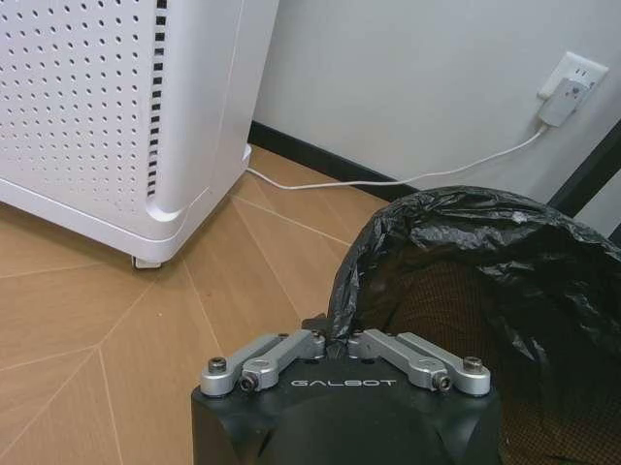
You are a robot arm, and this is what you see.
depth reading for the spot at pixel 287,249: 721 mm
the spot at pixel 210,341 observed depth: 530 mm
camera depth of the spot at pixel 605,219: 856 mm
